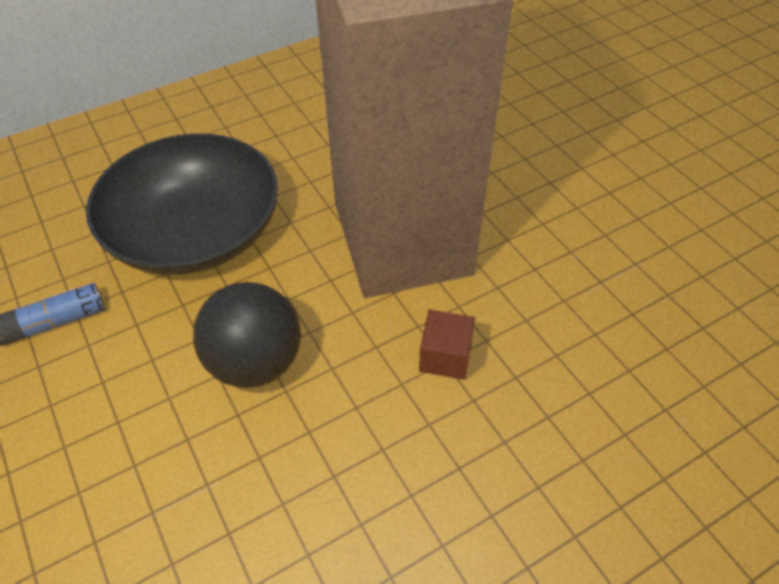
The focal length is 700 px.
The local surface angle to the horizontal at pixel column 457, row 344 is 1°.
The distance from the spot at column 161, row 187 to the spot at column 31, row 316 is 14.6cm.
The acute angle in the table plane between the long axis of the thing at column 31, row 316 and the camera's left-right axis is 25°.
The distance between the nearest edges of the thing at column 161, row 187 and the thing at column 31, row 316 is 2.2cm.
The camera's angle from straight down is 38°.
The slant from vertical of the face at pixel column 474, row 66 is 0°.
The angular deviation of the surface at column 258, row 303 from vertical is 69°.
